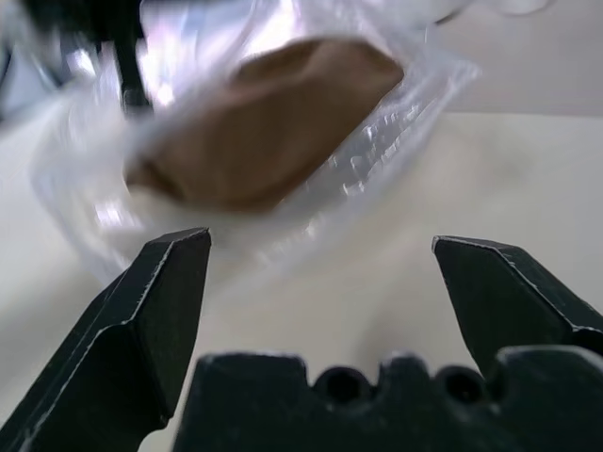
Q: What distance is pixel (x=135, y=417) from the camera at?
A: approx. 0.063m
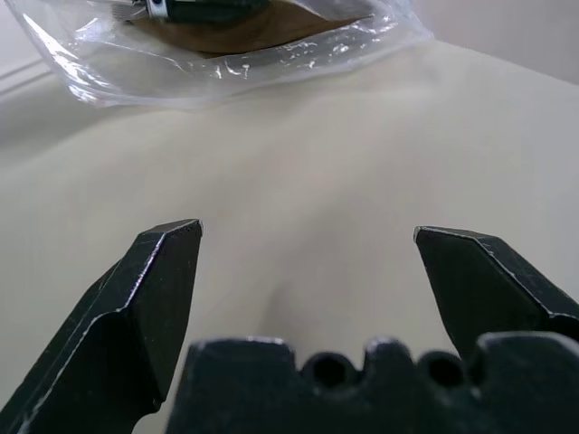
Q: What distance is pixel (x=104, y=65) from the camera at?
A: approx. 0.233m
